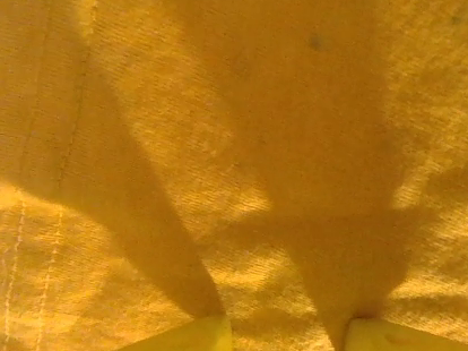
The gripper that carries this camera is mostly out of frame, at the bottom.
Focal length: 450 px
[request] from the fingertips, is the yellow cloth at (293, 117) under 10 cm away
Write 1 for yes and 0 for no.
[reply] 1
